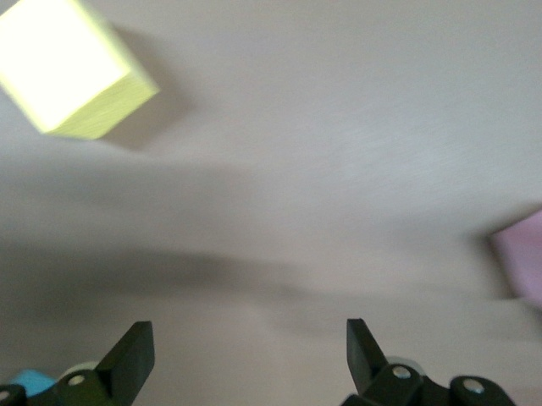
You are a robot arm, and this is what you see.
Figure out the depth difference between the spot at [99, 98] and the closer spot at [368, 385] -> 8.5 cm.
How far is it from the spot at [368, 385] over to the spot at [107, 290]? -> 22.3 cm.
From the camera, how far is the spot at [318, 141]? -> 25.4 cm.
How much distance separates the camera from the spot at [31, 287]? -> 25.4 cm.
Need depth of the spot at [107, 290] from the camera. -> 26.0 cm.
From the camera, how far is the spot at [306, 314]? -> 27.1 cm.
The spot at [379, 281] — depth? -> 27.0 cm.
